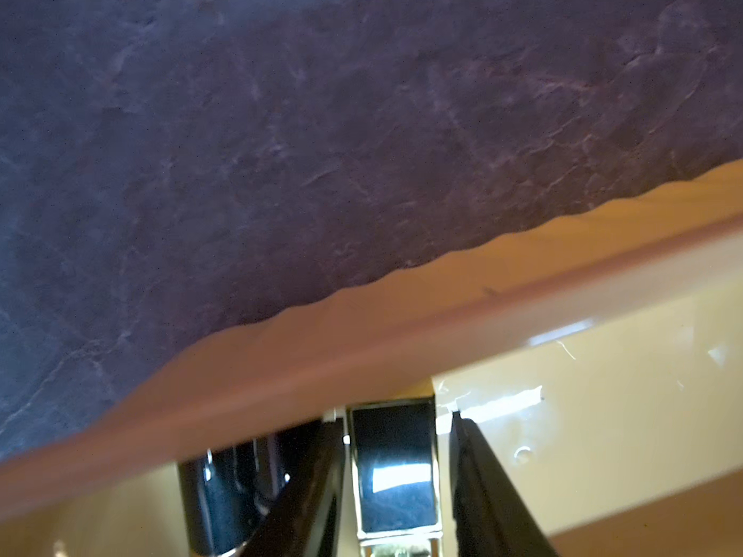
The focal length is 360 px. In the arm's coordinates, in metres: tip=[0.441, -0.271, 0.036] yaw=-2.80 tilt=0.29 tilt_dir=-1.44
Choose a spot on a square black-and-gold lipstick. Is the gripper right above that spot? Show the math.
Square black-and-gold lipstick: at (394, 466)
Where the gripper would land: (397, 437)
Gap right in the picture ≈ -0.001 m
Gap up in the picture ≈ -0.004 m
Picture right, in the arm's axes = (cos(yaw), sin(yaw)) = (cos(-2.80), sin(-2.80)) = (-0.942, -0.335)
Picture up, in the arm's axes = (-sin(yaw), cos(yaw)) = (0.335, -0.942)
Move = gap right · picture right + gap up · picture up = -0.001 · (-0.942, -0.335) + (-0.004) · (0.335, -0.942) = (0.000, 0.004) m
Target = tip + move = (0.441, -0.271) + (0.000, 0.004) = (0.441, -0.267) m
Length of the move = √(0.000² + 0.004²) = 0.004 m
Lined up (within 0.02 m)? 0.004 < 0.02, so yes
